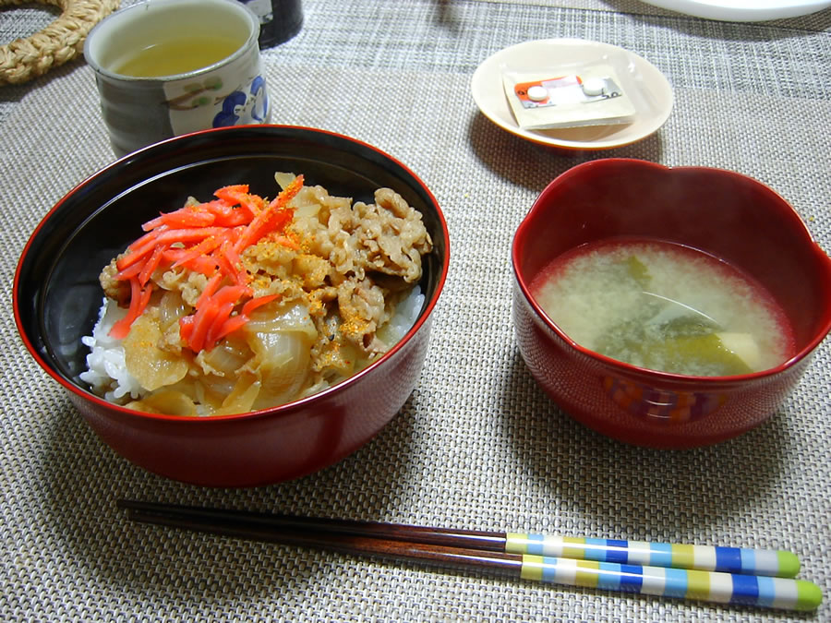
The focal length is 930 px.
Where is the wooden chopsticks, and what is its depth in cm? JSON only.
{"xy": [522, 556], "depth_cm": 29.2}
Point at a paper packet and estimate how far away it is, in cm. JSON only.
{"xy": [568, 97], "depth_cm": 44.3}
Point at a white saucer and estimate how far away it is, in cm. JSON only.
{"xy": [573, 53], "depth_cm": 47.8}
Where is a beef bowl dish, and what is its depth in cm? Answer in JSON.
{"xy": [235, 299], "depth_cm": 29.4}
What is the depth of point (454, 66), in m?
0.510
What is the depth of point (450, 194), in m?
0.427
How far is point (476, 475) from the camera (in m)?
0.318
